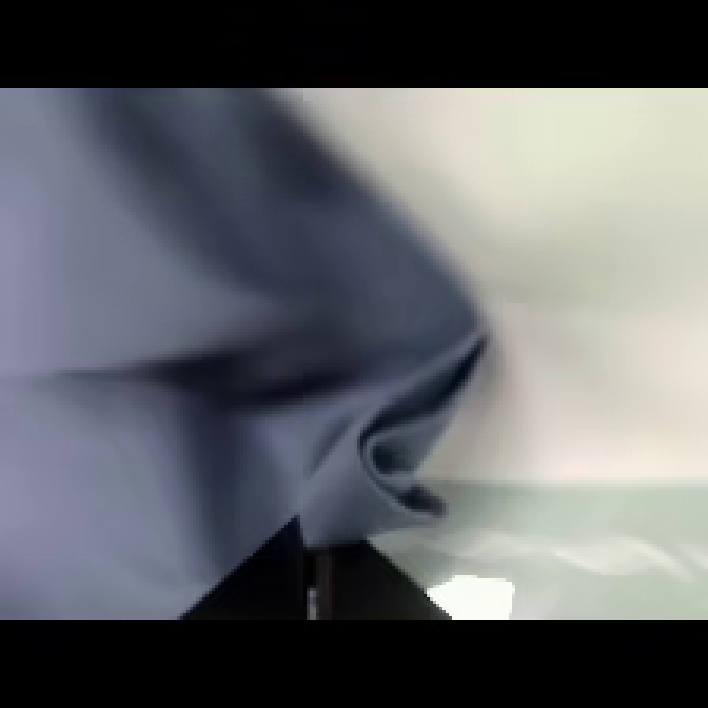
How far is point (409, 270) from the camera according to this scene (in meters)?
0.178

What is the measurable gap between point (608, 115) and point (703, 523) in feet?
0.303

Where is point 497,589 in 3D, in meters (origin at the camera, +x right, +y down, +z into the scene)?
(0.055, 0.057, 0.211)

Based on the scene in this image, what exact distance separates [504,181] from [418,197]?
0.071 feet

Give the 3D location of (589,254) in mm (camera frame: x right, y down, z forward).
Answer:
(59, -29, 153)

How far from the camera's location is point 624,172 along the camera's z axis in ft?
0.462

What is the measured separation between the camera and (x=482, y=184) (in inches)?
6.27

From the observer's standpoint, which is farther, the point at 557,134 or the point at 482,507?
the point at 482,507

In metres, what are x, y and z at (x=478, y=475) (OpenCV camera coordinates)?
(0.047, 0.022, 0.197)

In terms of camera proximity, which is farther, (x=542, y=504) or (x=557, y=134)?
(x=542, y=504)

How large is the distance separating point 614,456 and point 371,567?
0.065 metres

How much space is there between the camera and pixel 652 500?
17.0 cm

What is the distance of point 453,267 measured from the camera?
0.174 metres

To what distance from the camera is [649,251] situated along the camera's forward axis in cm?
14.5

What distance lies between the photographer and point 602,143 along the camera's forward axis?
0.141 meters

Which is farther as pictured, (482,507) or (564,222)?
(482,507)

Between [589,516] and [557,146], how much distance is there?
91 millimetres

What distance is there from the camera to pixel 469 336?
178 mm

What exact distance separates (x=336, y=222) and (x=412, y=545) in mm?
102

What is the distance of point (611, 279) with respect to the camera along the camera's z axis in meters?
0.152
